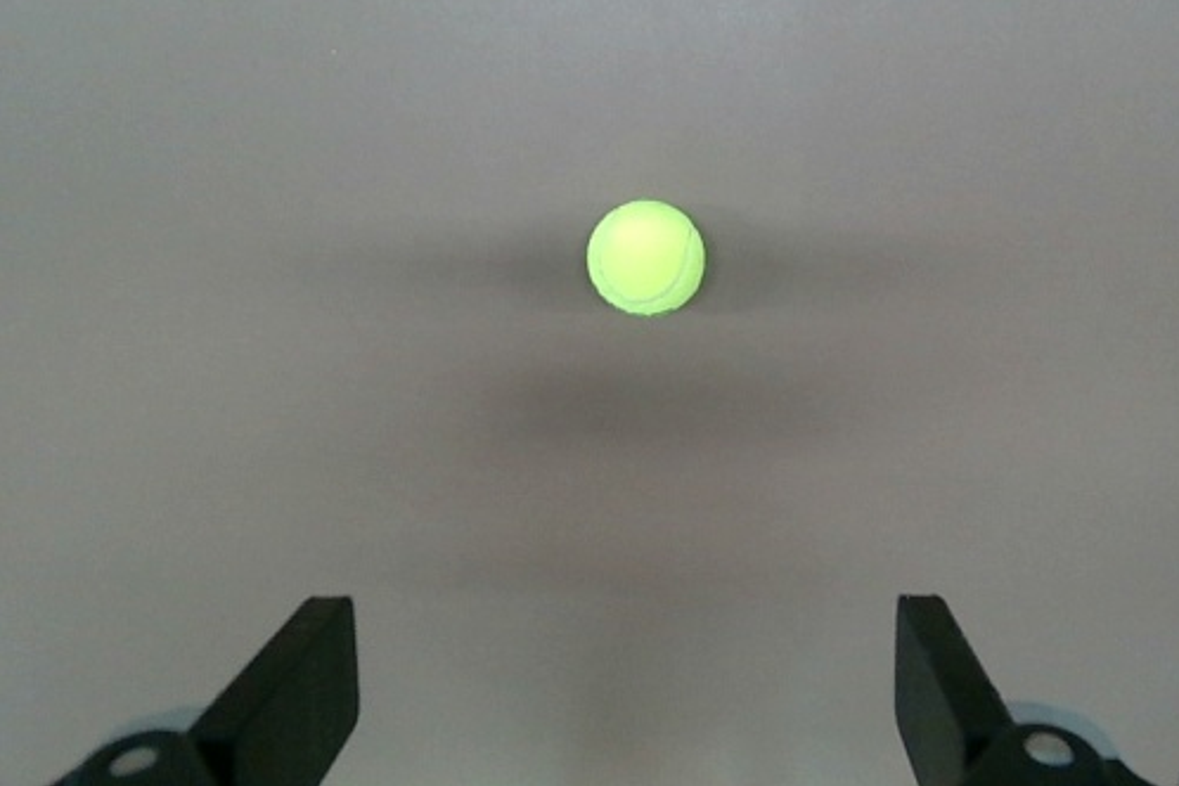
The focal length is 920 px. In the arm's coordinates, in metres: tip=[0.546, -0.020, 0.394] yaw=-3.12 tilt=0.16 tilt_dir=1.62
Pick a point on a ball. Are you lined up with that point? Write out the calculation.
Ball: at (645, 256)
Spot straight below the gripper: (662, 238)
Offset right in the image: about -0.009 m
Offset up in the image: about -0.009 m
Image right, in the arm's axes = (cos(yaw), sin(yaw)) = (cos(-3.12), sin(-3.12)) = (-1.000, -0.022)
Image up, in the arm's axes = (-sin(yaw), cos(yaw)) = (0.022, -1.000)
Move = offset right * image right + offset up * image up = -0.009 * (-1.000, -0.022) + (-0.009) * (0.022, -1.000) = (0.009, 0.009) m
New position = tip + move = (0.546, -0.020) + (0.009, 0.009) = (0.555, -0.011) m
Length of the move = sqrt(0.009^2 + 0.009^2) = 0.013 m
Lined up (within 0.02 m)? 0.013 < 0.02, so yes
